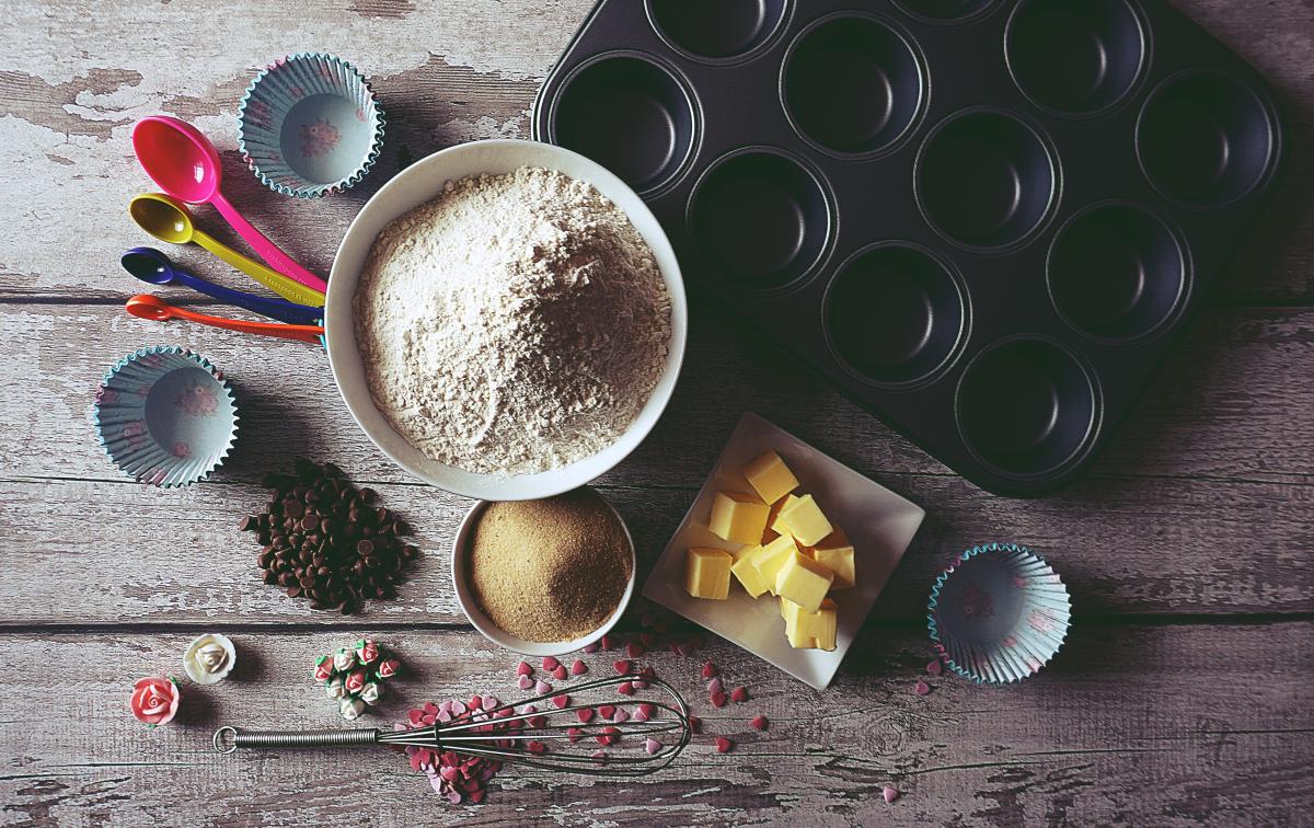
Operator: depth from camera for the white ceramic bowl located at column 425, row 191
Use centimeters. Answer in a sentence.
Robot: The distance from the camera to the white ceramic bowl located at column 425, row 191 comes out to 40.1 centimetres.
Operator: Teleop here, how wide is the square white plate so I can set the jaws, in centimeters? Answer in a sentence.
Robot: From the image, the width of the square white plate is estimated at 11.5 centimetres.
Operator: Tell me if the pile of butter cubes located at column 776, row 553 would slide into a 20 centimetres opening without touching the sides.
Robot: Yes.
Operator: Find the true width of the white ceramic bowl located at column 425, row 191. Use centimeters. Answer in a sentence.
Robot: The white ceramic bowl located at column 425, row 191 measures 15.5 centimetres across.
